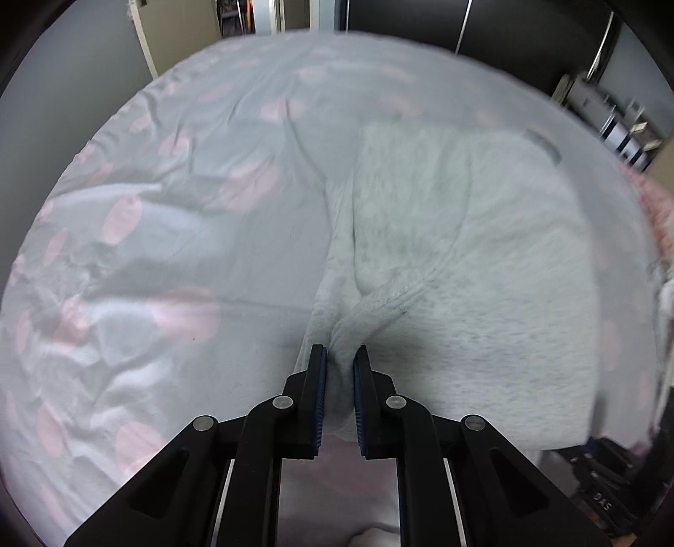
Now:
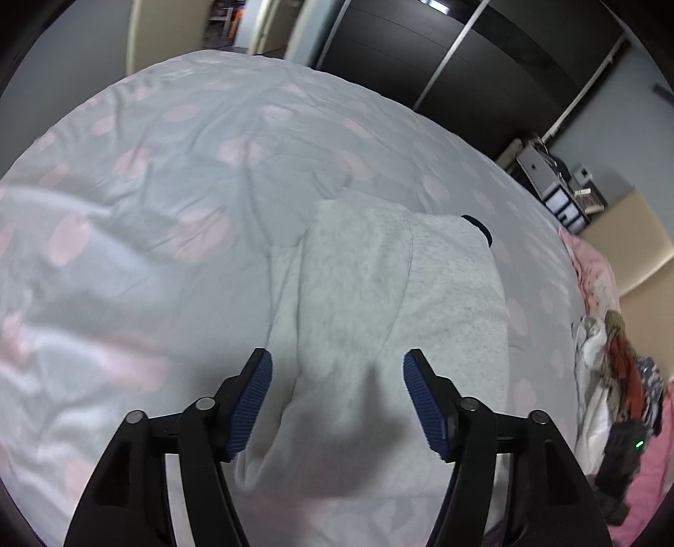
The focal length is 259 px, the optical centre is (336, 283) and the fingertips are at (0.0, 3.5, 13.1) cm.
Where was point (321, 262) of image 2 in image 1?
[372, 178]
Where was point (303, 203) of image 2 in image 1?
[353, 140]
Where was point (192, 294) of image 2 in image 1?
[247, 238]
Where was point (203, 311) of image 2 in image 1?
[259, 252]
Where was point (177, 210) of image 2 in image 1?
[226, 169]
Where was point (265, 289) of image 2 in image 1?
[323, 222]
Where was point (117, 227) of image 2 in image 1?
[169, 196]
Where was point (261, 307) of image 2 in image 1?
[320, 240]
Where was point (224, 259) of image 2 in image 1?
[278, 202]
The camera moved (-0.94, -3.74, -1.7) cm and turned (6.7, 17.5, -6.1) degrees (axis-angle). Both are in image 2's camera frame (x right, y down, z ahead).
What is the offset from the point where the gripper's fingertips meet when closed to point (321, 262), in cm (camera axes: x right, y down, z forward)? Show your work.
Same point in image 1: (372, 178)
Lens distortion: too large to triangulate
Depth by eye ≈ 20.7 cm
Right of the camera = (x − centre x) × depth ÷ focal length = (321 − 336) × 20.7 ÷ 259 = -1.2 cm
Down from the camera = (y − centre y) × depth ÷ focal length = (262 − 283) × 20.7 ÷ 259 = -1.7 cm
From the fingertips = (right, down, depth) − fingertips = (-1.2, -1.7, 20.7) − (0.0, 3.5, 13.1) = (-1.2, -5.2, 7.6) cm
Is that point where the fingertips would close? no
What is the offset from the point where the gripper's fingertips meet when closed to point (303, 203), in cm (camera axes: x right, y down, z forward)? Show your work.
Same point in image 1: (353, 140)
Lens distortion: too large to triangulate
Depth by eye ≈ 29.9 cm
Right of the camera ≈ -3.9 cm
Down from the camera ≈ -9.6 cm
From the fingertips = (right, down, depth) − fingertips = (-3.9, -9.6, 29.9) − (0.0, 3.5, 13.1) = (-3.9, -13.1, 16.8) cm
Is that point where the fingertips would close? no
